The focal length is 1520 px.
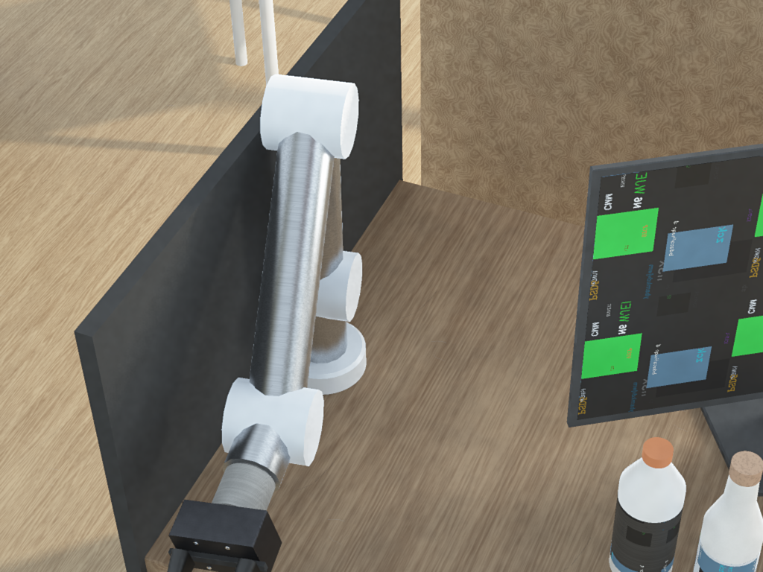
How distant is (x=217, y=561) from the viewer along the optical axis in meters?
1.478

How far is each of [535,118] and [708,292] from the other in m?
0.611

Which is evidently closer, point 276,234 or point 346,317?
point 276,234

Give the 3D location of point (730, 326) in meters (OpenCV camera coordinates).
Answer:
(0.372, 0.043, 1.621)

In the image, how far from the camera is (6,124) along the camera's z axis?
347.6 cm

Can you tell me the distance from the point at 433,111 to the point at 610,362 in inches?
26.85

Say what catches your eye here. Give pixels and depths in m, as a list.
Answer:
- bottle (647, 512): 1.528 m

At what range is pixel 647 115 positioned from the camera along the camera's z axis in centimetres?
204.7

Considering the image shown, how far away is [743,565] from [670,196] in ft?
1.213

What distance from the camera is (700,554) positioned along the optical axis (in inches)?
59.91

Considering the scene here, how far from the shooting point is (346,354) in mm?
1830

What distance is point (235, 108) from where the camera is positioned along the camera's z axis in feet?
11.493

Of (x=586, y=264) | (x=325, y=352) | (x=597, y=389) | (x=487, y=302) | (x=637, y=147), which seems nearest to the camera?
(x=586, y=264)

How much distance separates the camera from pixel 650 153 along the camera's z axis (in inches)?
82.10

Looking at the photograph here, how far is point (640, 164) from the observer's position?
4.747 feet

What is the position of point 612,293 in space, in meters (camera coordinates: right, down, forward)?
(0.236, 0.008, 1.556)

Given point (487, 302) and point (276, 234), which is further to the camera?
point (487, 302)

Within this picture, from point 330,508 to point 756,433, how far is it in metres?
0.499
